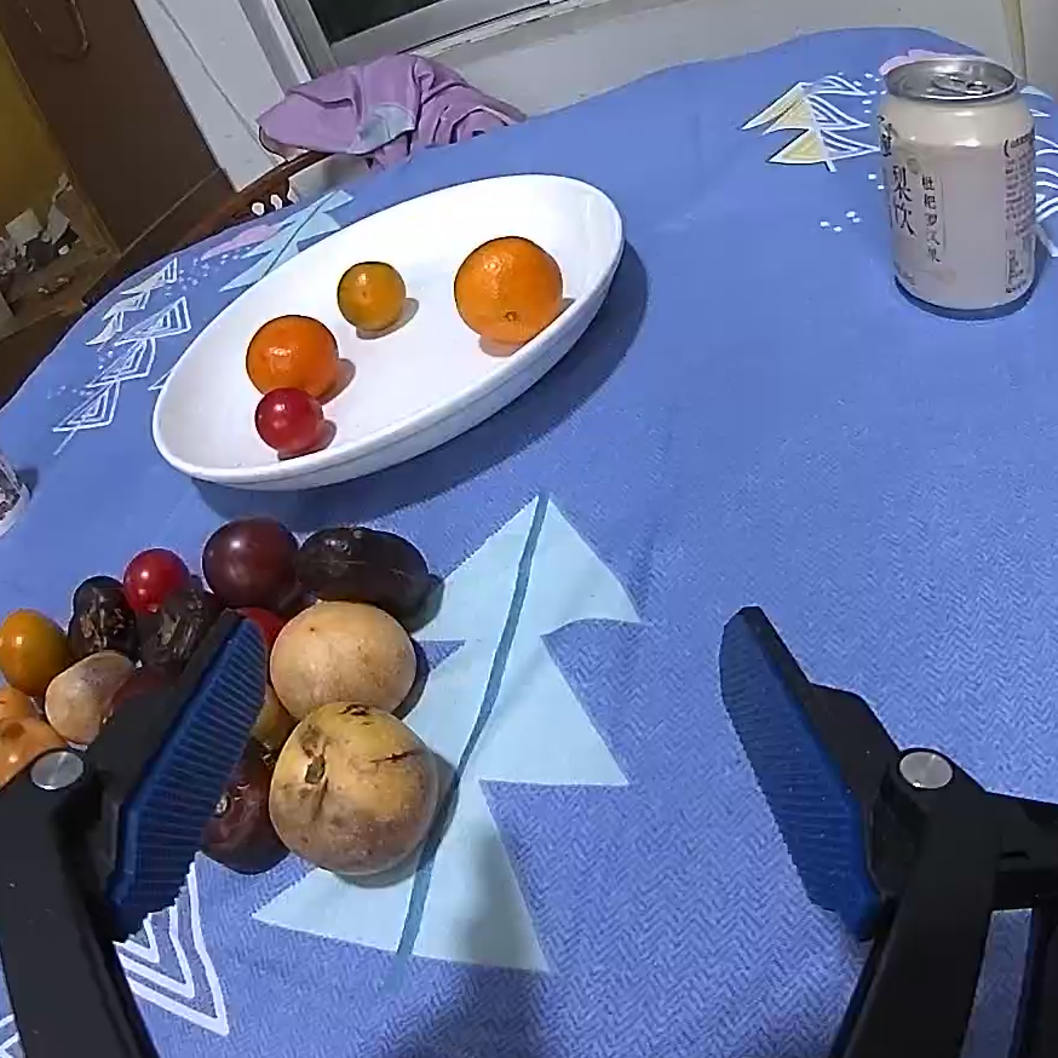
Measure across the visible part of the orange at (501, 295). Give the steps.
Physical size ≈ 4.6 cm
Opposite edges: (470, 327), (545, 252)
Apparent size = √((545 − 470)² + (327 − 252)²) = 106 px
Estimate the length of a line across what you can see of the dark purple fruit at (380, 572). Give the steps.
Physical size ≈ 4.4 cm
Opposite edges: (299, 551), (432, 586)
Apparent size = √((432 − 299)² + (586 − 551)²) = 138 px
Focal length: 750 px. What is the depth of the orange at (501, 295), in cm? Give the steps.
Distance = focal length × physical size ÷ apparent size = 750 × 4.6 ÷ 106 = 32.5 cm
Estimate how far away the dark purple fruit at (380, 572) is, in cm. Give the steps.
Distance = focal length × physical size ÷ apparent size = 750 × 4.4 ÷ 138 = 23.9 cm
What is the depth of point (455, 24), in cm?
139.0
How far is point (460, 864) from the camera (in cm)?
17.1
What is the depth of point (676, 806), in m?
0.164
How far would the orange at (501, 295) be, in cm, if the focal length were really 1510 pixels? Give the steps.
Distance = focal length × physical size ÷ apparent size = 1510 × 4.6 ÷ 106 = 65.5 cm
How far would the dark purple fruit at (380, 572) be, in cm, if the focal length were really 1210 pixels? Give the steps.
Distance = focal length × physical size ÷ apparent size = 1210 × 4.4 ÷ 138 = 38.6 cm
